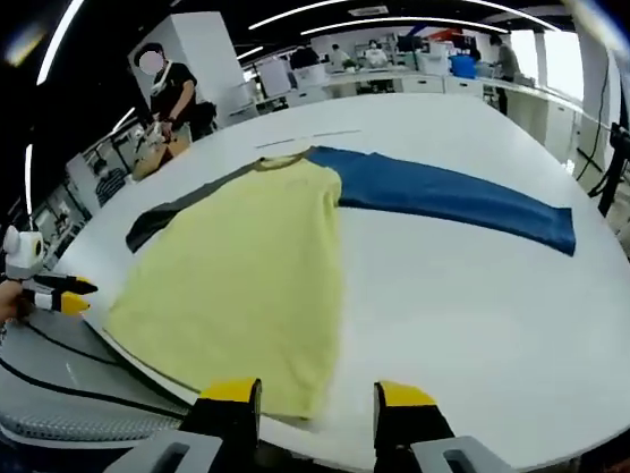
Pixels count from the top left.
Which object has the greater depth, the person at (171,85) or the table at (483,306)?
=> The person
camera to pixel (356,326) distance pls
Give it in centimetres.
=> 17.1 centimetres
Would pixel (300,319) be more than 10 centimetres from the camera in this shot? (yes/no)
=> Yes
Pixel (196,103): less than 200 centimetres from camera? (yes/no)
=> Yes
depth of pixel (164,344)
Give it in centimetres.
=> 20.1 centimetres
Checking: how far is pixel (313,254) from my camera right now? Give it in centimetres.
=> 23.5 centimetres
